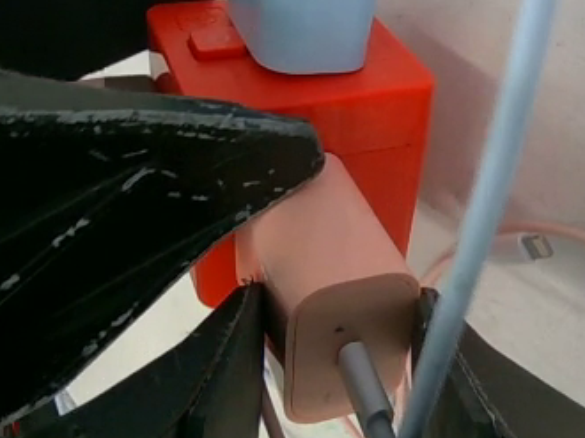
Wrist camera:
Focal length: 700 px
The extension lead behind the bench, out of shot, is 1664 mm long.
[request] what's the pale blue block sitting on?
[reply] the red box
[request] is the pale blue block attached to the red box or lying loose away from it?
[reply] It's attached to the red box.
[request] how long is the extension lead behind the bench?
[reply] The extension lead is 1664 mm long.
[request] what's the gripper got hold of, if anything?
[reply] It's holding a pink plug with a grey cable coming out of its end.
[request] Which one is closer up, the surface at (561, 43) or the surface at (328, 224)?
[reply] the surface at (328, 224)
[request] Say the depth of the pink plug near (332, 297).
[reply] roughly 0.126 m
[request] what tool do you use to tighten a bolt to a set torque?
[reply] a torque wrench
